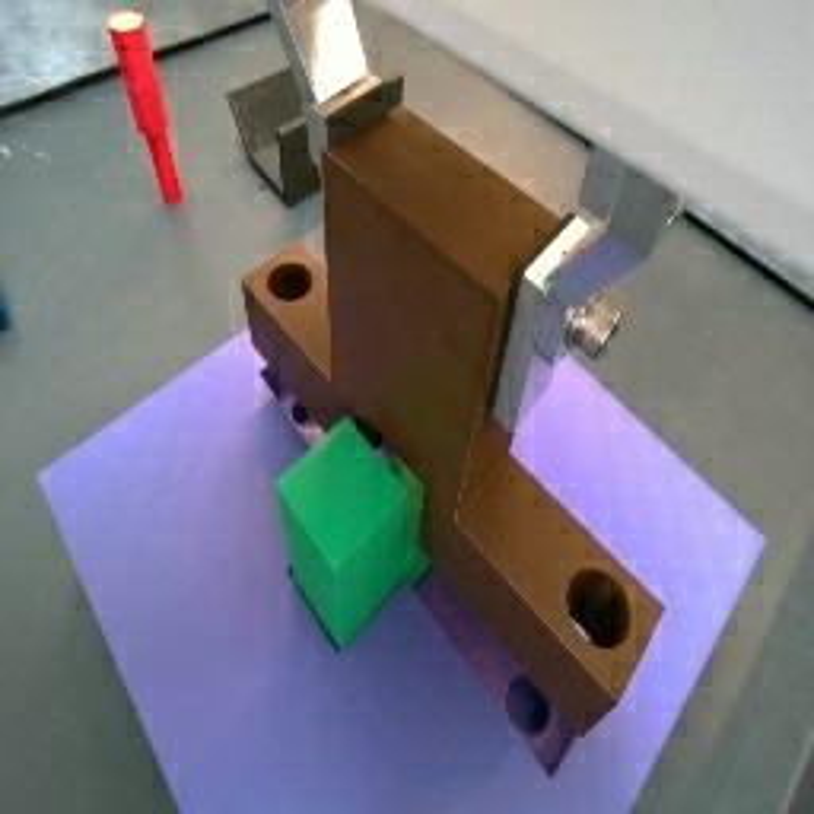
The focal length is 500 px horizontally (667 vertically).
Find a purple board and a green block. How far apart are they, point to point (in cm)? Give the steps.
Purple board: pixel (166, 519), depth: about 20.9 cm
Green block: pixel (351, 523), depth: about 15.3 cm
Gap in the image plane: about 8.3 cm
Depth gap = 20.9 - 15.3 = 5.6 cm
Straight-line distance = sqrt(gap in the image plane^2 + depth gap^2) = sqrt(8.3^2 + 5.6^2) = 10.0 cm
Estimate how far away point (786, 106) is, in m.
0.05
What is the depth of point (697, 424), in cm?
32.0
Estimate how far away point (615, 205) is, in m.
0.09
